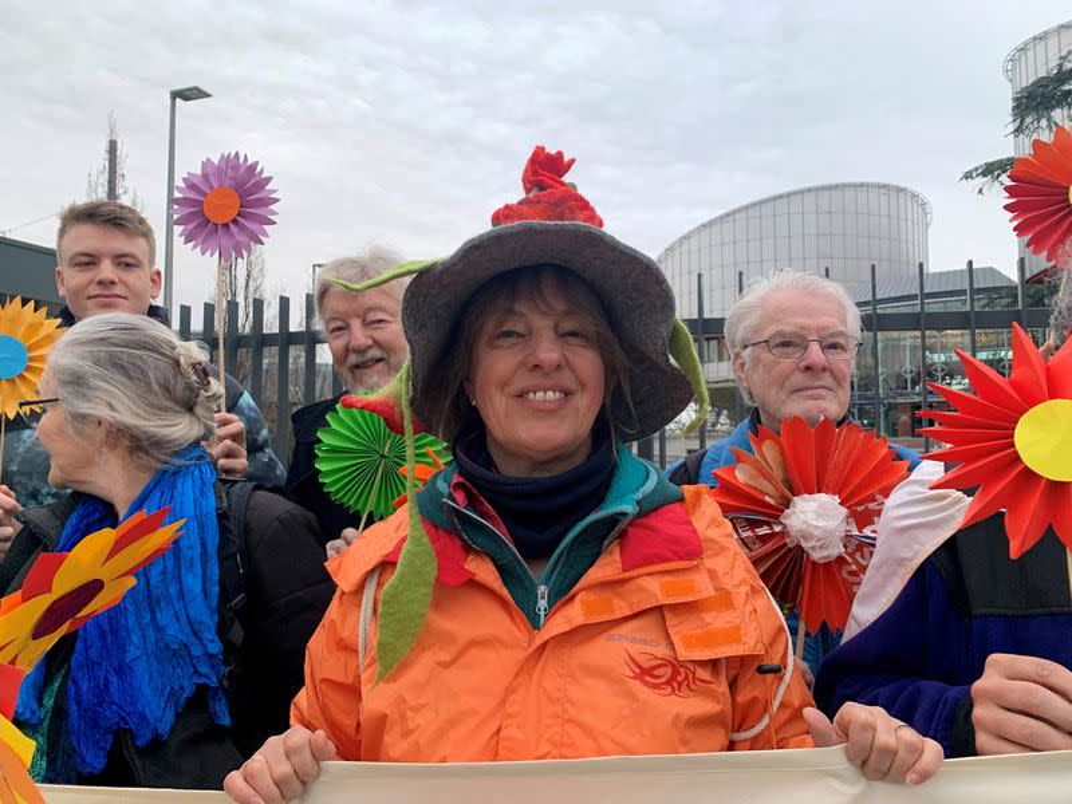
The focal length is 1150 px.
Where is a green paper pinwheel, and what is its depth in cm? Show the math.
Pixel: (367, 458)
Opposite edges: (318, 444), (440, 465)
Size in the image = sqrt((440 - 318)**2 + (465 - 444)**2) = 124 px
Actual size ~ 19.3 cm
Depth = focal length * actual size / size in the image = 1150 * 19.3 / 124 = 179.0 cm
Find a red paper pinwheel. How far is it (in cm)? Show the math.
Pixel: (811, 512)
Opposite edges: (806, 421), (808, 630)
Size in the image = sqrt((808 - 806)**2 + (630 - 421)**2) = 209 px
Actual size ~ 26.4 cm
Depth = focal length * actual size / size in the image = 1150 * 26.4 / 209 = 145.3 cm
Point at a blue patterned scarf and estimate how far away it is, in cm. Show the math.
Pixel: (145, 625)
Opposite edges: (97, 772), (201, 450)
Size in the image = sqrt((201 - 97)**2 + (772 - 450)**2) = 338 px
Actual size ~ 43.3 cm
Depth = focal length * actual size / size in the image = 1150 * 43.3 / 338 = 147.3 cm
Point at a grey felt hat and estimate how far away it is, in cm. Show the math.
Pixel: (592, 264)
Opposite edges: (410, 283), (670, 334)
Size in the image = sqrt((670 - 410)**2 + (334 - 283)**2) = 265 px
Actual size ~ 30.8 cm
Depth = focal length * actual size / size in the image = 1150 * 30.8 / 265 = 133.7 cm
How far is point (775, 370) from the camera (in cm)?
184.4
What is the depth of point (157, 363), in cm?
157.9
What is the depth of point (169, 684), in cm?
144.1
